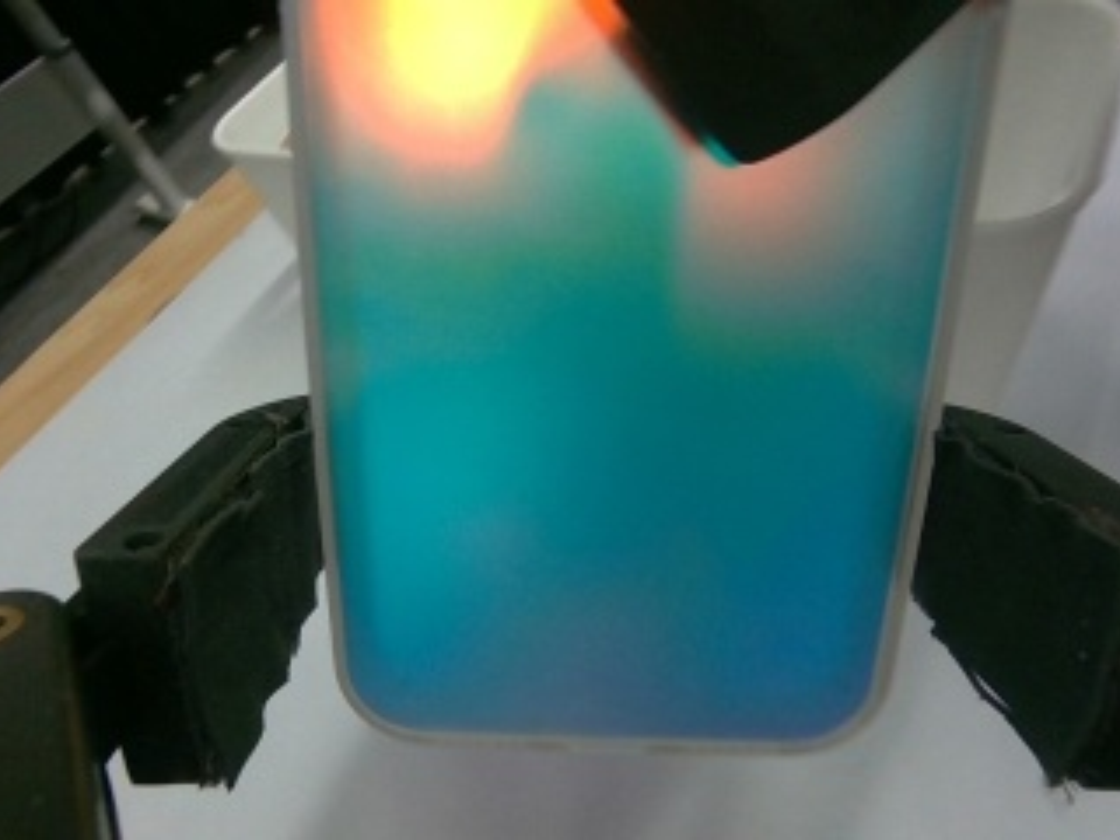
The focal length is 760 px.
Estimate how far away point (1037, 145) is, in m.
0.220
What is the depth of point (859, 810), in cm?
18.3
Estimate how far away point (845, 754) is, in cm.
19.1
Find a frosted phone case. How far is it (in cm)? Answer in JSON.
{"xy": [607, 435], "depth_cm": 7.9}
